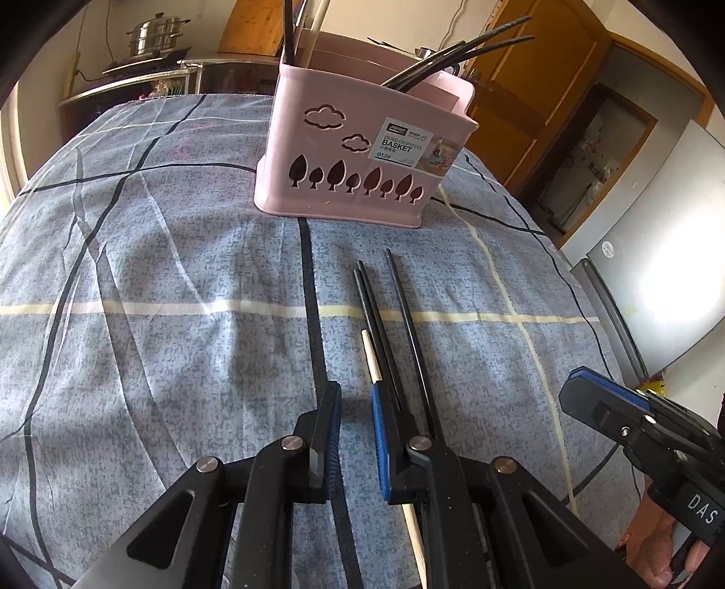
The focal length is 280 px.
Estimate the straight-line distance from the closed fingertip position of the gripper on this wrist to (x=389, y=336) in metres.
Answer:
0.041

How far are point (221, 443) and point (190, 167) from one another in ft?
0.738

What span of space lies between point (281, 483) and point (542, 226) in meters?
3.593

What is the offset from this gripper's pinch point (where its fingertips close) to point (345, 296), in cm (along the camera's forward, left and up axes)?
(3.3, 0.8, 4.7)

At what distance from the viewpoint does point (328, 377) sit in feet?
0.437

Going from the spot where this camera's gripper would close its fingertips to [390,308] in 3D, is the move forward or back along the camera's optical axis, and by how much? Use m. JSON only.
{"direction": "forward", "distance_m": 0.041}

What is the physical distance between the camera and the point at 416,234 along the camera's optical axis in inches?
8.94

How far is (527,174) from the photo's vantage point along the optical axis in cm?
142.3

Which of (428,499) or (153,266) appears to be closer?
(428,499)

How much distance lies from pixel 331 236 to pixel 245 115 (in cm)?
27.8

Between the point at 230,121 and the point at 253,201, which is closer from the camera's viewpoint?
the point at 253,201

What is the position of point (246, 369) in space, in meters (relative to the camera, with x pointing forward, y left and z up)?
(0.121, 0.052, -0.024)

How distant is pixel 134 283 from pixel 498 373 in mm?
234

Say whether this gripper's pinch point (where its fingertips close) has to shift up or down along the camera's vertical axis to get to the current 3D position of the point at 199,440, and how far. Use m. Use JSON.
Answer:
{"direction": "down", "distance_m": 0.017}

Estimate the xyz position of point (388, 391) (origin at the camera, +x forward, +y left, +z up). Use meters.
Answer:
(0.111, -0.012, -0.030)

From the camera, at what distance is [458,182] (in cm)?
33.6

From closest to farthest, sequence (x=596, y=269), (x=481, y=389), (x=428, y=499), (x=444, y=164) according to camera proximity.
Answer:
(x=428, y=499), (x=481, y=389), (x=444, y=164), (x=596, y=269)

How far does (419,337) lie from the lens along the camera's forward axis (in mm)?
166

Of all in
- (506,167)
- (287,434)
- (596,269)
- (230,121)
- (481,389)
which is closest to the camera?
(287,434)

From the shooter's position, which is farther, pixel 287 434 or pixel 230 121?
pixel 230 121

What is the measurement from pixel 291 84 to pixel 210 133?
0.610 feet

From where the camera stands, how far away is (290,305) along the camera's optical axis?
0.150 meters

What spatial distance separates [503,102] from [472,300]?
1517 millimetres

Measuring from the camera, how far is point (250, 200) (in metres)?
0.191

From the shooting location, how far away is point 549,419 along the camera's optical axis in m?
0.163

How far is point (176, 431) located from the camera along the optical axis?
0.094 metres

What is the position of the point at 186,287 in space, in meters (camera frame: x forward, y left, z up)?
(0.130, 0.094, 0.016)
